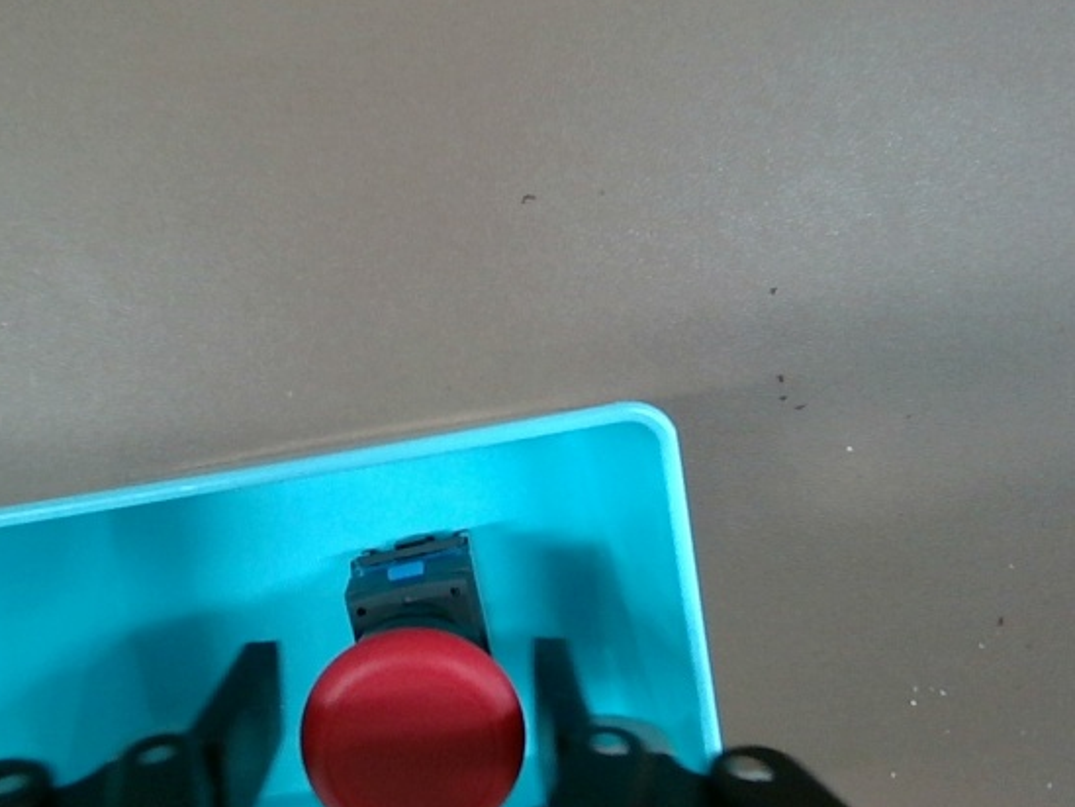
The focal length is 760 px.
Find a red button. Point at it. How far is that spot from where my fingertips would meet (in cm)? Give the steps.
Where the fingertips would meet: at (406, 679), depth ≈ 16.4 cm
Red button: at (412, 727), depth ≈ 12.3 cm
Ahead = object depth - fingertip depth = 12.3 - 16.4 = -4.1 cm
Right of the fingertips ≈ 0.3 cm
Down from the fingertips ≈ -0.8 cm
Distance = √(ahead² + right² + down²) = √((-4.1)² + 0.3² + (-0.8)²) = 4.2 cm
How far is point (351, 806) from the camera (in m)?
0.124
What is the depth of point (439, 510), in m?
0.197
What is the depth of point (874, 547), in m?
0.202
